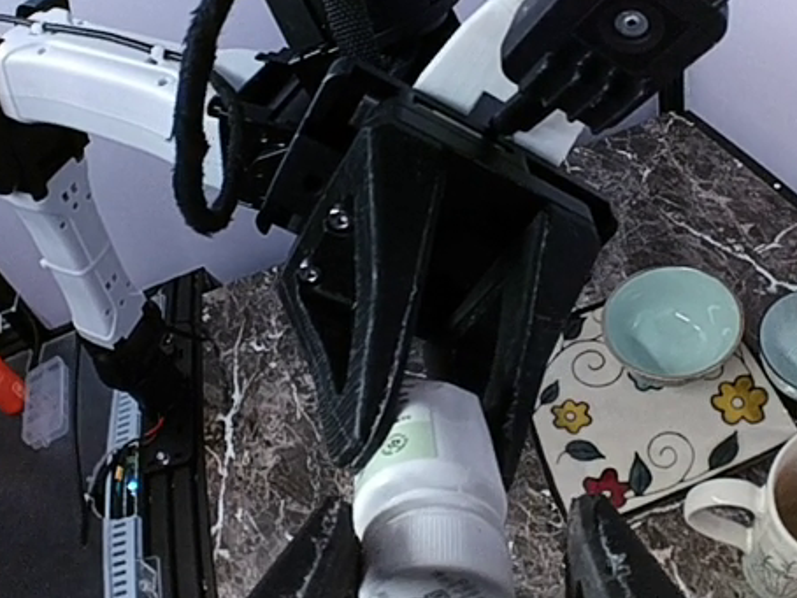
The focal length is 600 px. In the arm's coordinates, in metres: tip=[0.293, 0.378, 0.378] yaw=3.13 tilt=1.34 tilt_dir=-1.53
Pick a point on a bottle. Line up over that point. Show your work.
Bottle: pixel (430, 497)
Spot straight below the gripper: (464, 522)
Gap right in the image: about -0.004 m
Gap up in the image: about 0.003 m
Image right, in the arm's axes = (cos(yaw), sin(yaw)) = (cos(3.13), sin(3.13)) = (-1.000, 0.012)
Image up, in the arm's axes = (-sin(yaw), cos(yaw)) = (-0.012, -1.000)
Move = gap right * image right + gap up * image up = -0.004 * (-1.000, 0.012) + 0.003 * (-0.012, -1.000) = (0.004, -0.003) m
New position = tip + move = (0.293, 0.378) + (0.004, -0.003) = (0.297, 0.375) m
Distance to move = sqrt(0.004^2 + (-0.003)^2) = 0.005 m
Already lined up (within 0.02 m)? 0.005 < 0.02, so yes
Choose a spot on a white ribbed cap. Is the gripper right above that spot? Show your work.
White ribbed cap: pixel (437, 579)
Spot straight below the gripper: (464, 522)
Gap right in the image: about -0.003 m
Gap up in the image: about -0.012 m
Image right, in the arm's axes = (cos(yaw), sin(yaw)) = (cos(3.13), sin(3.13)) = (-1.000, 0.012)
Image up, in the arm's axes = (-sin(yaw), cos(yaw)) = (-0.012, -1.000)
Move = gap right * image right + gap up * image up = -0.003 * (-1.000, 0.012) + (-0.012) * (-0.012, -1.000) = (0.003, 0.012) m
New position = tip + move = (0.293, 0.378) + (0.003, 0.012) = (0.296, 0.390) m
Distance to move = sqrt(0.003^2 + 0.012^2) = 0.012 m
Lined up (within 0.02 m)? 0.012 < 0.02, so yes
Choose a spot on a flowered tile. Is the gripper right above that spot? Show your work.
Flowered tile: pixel (625, 439)
Spot straight below the gripper: (464, 522)
Gap right in the image: about 0.067 m
Gap up in the image: about 0.205 m
Image right, in the arm's axes = (cos(yaw), sin(yaw)) = (cos(3.13), sin(3.13)) = (-1.000, 0.012)
Image up, in the arm's axes = (-sin(yaw), cos(yaw)) = (-0.012, -1.000)
Move = gap right * image right + gap up * image up = 0.067 * (-1.000, 0.012) + 0.205 * (-0.012, -1.000) = (-0.069, -0.204) m
New position = tip + move = (0.293, 0.378) + (-0.069, -0.204) = (0.224, 0.174) m
Distance to move = sqrt((-0.069)^2 + (-0.204)^2) = 0.215 m
Lined up (within 0.02 m)? 0.215 >= 0.02, so no
